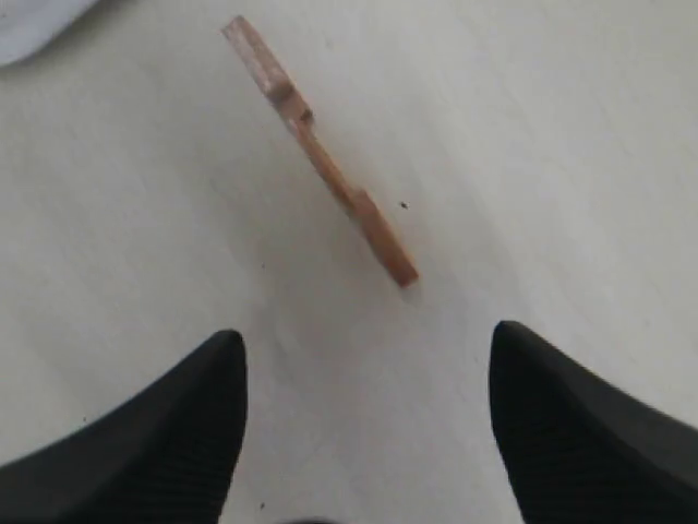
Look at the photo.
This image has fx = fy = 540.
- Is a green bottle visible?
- no
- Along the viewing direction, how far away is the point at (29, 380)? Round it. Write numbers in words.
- seventeen centimetres
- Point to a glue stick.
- not in this picture
